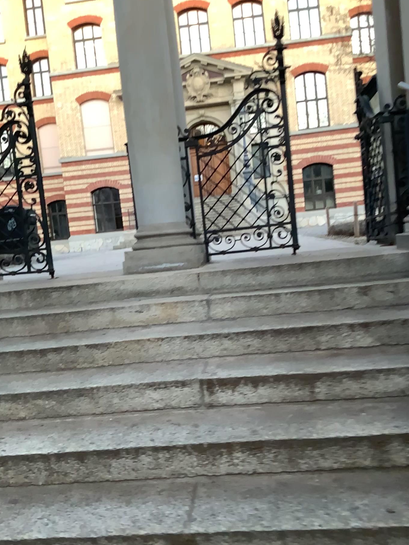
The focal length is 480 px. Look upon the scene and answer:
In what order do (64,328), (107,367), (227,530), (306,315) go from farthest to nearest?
(64,328)
(306,315)
(107,367)
(227,530)

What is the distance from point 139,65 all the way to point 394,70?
1.98 meters

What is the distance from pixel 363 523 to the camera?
4.86 feet

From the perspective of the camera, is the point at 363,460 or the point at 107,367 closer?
the point at 363,460

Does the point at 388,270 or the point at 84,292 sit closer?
the point at 388,270

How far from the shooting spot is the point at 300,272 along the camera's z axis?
3018mm

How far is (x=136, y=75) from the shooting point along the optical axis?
11.8 ft

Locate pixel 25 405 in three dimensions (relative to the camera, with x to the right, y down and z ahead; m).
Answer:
(-0.83, 0.62, 2.25)

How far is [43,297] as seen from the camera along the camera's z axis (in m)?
3.25

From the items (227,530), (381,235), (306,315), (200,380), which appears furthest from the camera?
(381,235)

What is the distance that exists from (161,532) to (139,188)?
2.56 metres

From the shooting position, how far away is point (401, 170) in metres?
3.96

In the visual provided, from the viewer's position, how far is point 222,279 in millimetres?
3139

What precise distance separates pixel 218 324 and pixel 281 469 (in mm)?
965

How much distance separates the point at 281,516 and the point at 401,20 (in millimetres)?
3531

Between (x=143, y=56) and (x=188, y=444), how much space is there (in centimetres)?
285

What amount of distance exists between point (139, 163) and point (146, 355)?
1682 mm

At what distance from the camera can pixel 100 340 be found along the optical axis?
2.60 meters

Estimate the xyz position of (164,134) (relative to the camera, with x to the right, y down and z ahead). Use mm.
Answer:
(-304, -1040, 3609)

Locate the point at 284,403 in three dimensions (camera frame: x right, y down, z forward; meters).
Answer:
(0.34, 0.56, 2.06)

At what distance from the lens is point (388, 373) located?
2128 mm

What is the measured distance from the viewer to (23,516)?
65.8 inches
